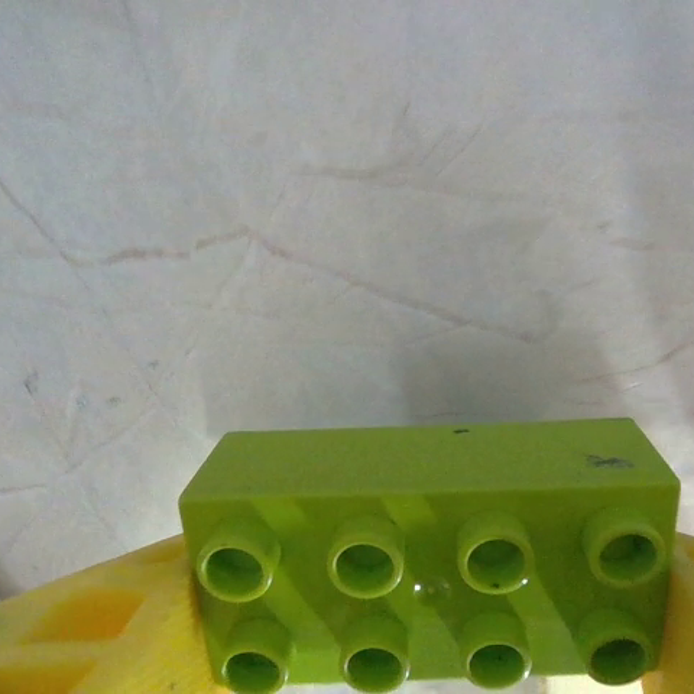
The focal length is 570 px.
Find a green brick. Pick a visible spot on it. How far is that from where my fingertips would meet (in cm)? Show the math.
Where the fingertips would meet: pixel (434, 563), depth ~ 9.3 cm
Green brick: pixel (369, 560), depth ~ 7.4 cm
Forward = object depth - fingertip depth = 7.4 - 9.3 = -1.9 cm
Right of the fingertips ~ -0.9 cm
Down from the fingertips ~ -0.8 cm
Total distance = sqrt(forward**2 + right**2 + down**2) = sqrt((-1.9)**2 + (-0.9)**2 + (-0.8)**2) = 2.2 cm
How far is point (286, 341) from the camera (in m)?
0.113
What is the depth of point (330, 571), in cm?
7.0
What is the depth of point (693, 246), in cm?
10.9
